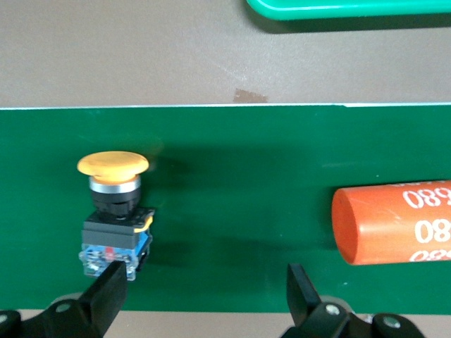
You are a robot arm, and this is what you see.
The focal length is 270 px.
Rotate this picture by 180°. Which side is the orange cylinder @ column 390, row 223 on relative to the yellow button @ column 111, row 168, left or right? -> Left.
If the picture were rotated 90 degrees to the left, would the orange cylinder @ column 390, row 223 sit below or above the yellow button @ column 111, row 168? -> Above.
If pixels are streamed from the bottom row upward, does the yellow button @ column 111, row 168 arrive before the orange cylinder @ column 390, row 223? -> No.
